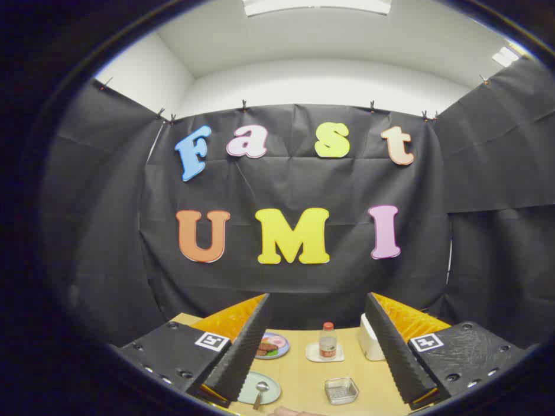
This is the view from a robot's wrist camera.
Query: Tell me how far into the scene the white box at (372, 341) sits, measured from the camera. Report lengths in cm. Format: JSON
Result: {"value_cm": 38}
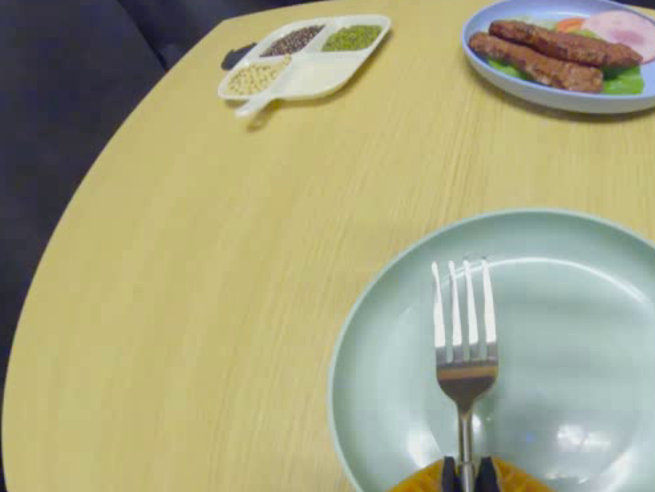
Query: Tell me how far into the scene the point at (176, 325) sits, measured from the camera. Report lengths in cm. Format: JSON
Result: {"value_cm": 30}
